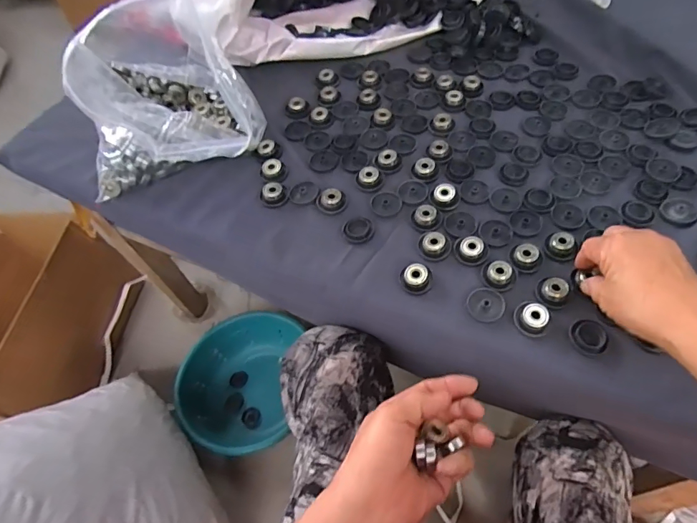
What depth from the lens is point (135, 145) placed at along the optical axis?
53.0 centimetres

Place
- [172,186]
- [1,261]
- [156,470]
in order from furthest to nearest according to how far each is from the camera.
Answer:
[1,261] > [156,470] > [172,186]

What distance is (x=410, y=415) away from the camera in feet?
1.064

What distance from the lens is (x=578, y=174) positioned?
48.0cm

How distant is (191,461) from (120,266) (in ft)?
1.689

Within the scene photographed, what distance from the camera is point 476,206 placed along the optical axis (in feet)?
1.544

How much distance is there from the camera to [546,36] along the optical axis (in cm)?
61.7

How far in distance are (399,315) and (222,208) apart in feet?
0.765

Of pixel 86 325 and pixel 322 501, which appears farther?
pixel 86 325

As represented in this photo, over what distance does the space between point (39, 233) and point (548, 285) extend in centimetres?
112.1

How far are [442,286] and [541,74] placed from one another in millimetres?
353

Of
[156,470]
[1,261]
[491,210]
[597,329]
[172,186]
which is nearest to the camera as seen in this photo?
[597,329]

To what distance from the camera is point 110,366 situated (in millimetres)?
978

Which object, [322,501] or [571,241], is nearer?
[322,501]

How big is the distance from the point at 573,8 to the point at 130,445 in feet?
2.956

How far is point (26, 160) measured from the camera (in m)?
0.641

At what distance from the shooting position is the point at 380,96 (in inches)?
23.33

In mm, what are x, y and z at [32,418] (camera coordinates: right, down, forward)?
(-423, 211, 633)

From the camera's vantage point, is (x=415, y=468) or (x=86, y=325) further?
(x=86, y=325)

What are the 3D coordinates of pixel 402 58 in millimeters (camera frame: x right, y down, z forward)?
(78, -292, 641)

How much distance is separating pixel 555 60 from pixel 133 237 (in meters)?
0.710

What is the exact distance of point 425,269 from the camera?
426mm

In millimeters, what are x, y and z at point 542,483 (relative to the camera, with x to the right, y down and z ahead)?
(183, 209, 409)
